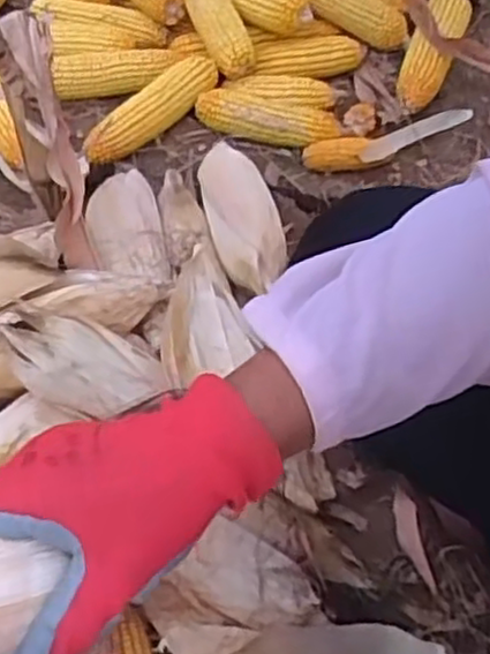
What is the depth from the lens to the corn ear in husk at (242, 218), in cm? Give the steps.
Edge pixels: (221, 141), (263, 293)
Actual size across the view ≈ 17.4 cm
Size in the image = √((263 - 221)² + (293 - 141)²) = 158 px
Focal length ≈ 820 px
Depth = focal length · actual size / size in the image = 820 · 17.4 / 158 = 90.3 cm
